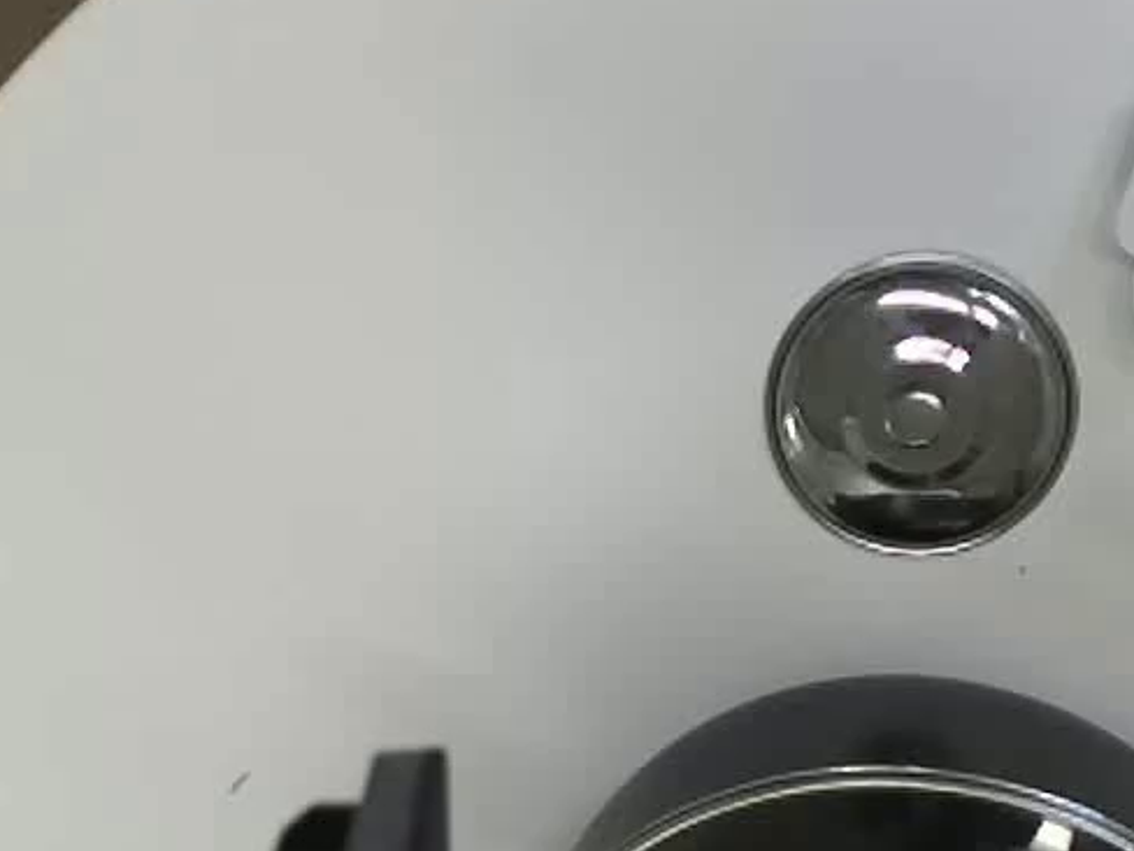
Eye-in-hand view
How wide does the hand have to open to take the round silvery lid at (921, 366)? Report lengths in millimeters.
93 mm

